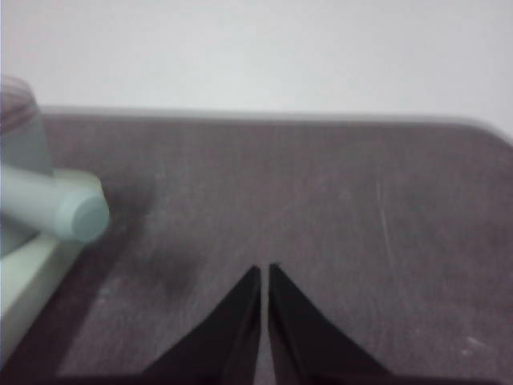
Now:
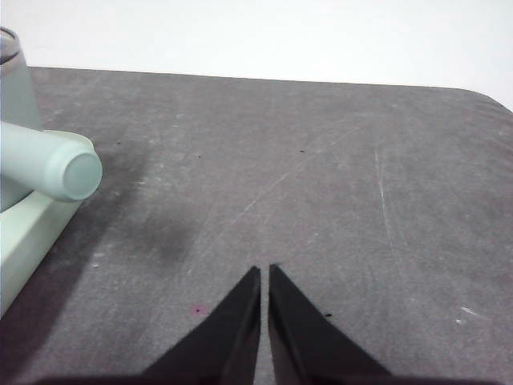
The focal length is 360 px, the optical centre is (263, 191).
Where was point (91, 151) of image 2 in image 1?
[99, 194]
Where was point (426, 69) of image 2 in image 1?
[424, 99]
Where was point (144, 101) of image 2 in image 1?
[151, 137]
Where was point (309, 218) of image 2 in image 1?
[312, 249]
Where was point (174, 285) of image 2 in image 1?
[179, 320]
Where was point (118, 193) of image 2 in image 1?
[124, 228]
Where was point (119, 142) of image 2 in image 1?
[126, 178]
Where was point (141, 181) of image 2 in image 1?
[147, 216]
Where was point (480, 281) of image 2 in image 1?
[485, 310]
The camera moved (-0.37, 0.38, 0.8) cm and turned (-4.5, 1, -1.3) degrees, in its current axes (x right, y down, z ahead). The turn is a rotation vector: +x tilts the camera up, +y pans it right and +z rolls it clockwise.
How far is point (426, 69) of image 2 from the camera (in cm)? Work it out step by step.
Same point in image 1: (424, 99)
Lens distortion: small
With the camera's turn undone = (424, 99) rotated by (4.5, -1, 1.3) degrees = (423, 73)
Disparity in y = 73 − 69 = 4 px, too small to triangulate
Depth by eye ≈ 65.3 cm
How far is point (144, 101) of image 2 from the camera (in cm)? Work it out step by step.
Same point in image 1: (151, 137)
Lens distortion: small
With the camera's turn undone = (151, 137) rotated by (4.5, -1, 1.3) degrees = (144, 105)
Disparity in y = 105 − 101 = 4 px, too small to triangulate
Depth by eye ≈ 55.6 cm
